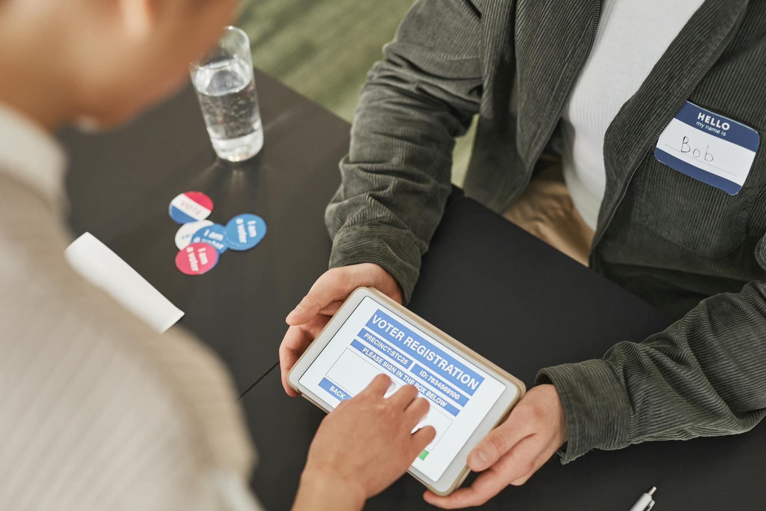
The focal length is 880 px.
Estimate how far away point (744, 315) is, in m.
0.764
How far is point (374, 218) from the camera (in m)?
0.824
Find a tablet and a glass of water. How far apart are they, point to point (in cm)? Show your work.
Tablet: pixel (409, 363), depth: about 71.8 cm
Glass of water: pixel (229, 97), depth: about 89.7 cm
Difference across the image: about 30.7 cm
Depth difference = 89.7 - 71.8 = 17.9 cm
Distance = sqrt(difference across the image^2 + depth difference^2) = sqrt(30.7^2 + 17.9^2) = 35.5 cm
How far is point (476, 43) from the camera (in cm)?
88.8
